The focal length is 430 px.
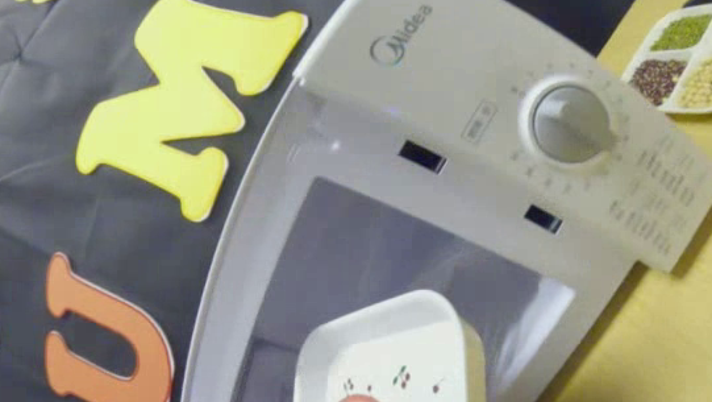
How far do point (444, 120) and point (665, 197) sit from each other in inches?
5.16

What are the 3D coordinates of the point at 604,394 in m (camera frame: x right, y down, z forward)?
(0.159, 0.138, 0.207)

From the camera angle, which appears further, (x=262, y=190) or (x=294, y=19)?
(x=294, y=19)

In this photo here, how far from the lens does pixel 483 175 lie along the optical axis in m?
0.210

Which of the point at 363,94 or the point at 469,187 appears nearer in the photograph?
the point at 363,94

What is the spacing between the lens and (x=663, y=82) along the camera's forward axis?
0.290m

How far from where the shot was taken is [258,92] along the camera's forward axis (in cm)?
60.4

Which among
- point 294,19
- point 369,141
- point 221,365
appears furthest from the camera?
point 294,19

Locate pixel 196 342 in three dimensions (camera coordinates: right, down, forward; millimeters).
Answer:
(-101, 88, 228)

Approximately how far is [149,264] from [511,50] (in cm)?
62.4

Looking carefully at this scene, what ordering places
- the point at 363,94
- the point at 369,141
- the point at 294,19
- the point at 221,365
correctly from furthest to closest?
the point at 294,19
the point at 221,365
the point at 369,141
the point at 363,94

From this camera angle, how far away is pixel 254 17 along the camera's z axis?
0.583 m

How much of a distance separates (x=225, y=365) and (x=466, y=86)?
0.217 m

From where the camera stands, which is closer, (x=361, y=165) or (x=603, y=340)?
(x=361, y=165)

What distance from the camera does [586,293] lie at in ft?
0.760

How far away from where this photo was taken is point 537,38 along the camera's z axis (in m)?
0.168

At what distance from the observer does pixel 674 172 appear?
0.180 metres

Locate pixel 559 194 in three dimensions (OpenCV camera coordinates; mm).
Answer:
(94, -7, 179)

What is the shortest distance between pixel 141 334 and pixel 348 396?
56.4cm

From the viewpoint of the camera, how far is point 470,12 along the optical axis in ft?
0.539

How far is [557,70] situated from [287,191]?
5.62 inches

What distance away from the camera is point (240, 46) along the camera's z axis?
0.594m

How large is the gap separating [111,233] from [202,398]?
0.489 meters
